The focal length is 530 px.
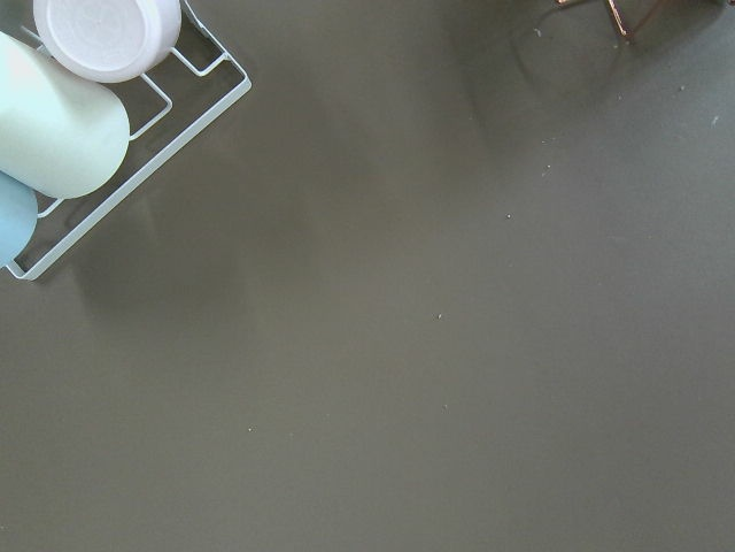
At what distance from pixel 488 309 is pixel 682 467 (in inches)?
7.06

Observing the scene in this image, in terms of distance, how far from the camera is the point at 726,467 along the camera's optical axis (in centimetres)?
38.5

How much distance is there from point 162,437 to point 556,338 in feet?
0.982

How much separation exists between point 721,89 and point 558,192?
0.494 ft

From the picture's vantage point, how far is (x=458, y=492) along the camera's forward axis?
1.270 ft

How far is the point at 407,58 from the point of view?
41.2cm

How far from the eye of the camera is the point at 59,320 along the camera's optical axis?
0.402 m

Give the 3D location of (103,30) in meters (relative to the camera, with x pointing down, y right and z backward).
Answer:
(-0.124, -0.132, -0.265)

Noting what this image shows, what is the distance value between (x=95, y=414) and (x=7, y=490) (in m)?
0.086

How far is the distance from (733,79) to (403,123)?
0.255 m

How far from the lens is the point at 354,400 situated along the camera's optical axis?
15.48 inches

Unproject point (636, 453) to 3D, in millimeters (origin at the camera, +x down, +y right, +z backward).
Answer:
(126, 195, -387)

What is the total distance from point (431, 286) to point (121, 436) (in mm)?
255

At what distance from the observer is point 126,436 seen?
0.394 m

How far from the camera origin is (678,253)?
397 mm

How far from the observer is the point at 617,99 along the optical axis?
407mm

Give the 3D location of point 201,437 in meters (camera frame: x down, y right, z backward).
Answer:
(0.116, -0.122, -0.393)

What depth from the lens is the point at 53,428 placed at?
39.5 cm
